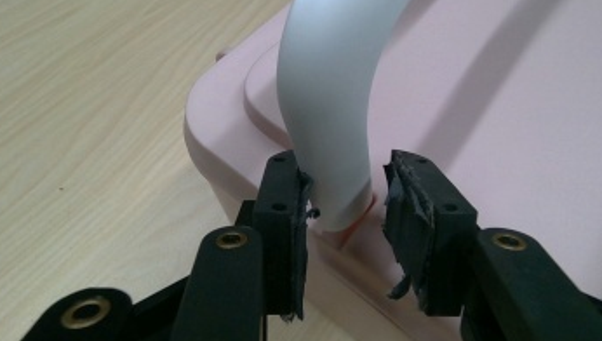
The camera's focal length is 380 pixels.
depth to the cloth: no cloth visible
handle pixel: 329,86
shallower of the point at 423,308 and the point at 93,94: the point at 423,308
